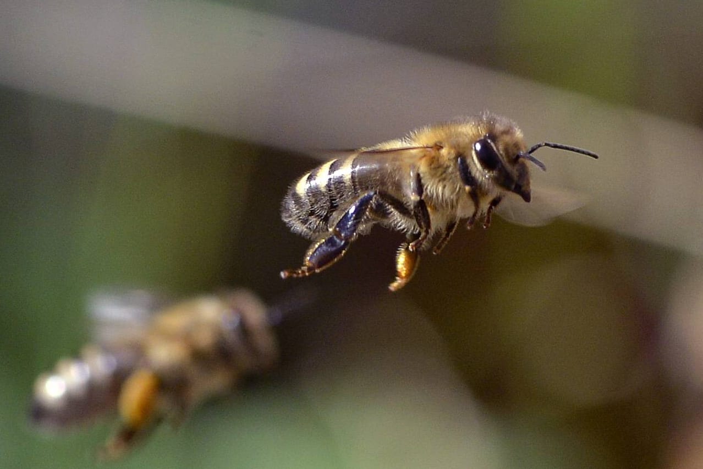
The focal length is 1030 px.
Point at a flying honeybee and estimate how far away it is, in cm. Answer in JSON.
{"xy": [412, 190], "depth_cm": 5.1}
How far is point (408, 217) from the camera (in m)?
0.05
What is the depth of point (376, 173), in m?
0.05
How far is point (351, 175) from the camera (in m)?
0.05
